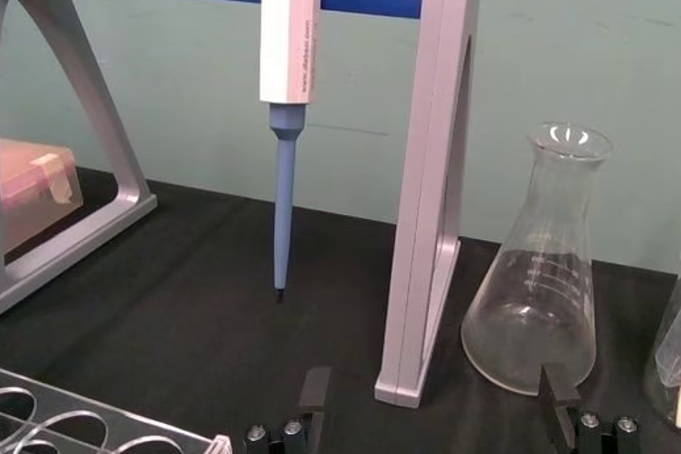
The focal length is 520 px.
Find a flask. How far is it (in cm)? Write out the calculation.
Location: (538, 274)
Edges: (524, 394), (543, 126)
Apparent size = √((543 − 524)² + (394 − 126)²) = 269 px
Actual size ≈ 15.6 cm
Distance = focal length × actual size ÷ apparent size = 520 × 15.6 ÷ 269 = 30.2 cm
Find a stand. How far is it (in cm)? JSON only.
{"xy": [433, 142], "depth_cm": 25.2}
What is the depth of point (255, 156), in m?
0.804
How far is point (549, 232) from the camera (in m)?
0.271
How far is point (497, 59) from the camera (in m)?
0.630
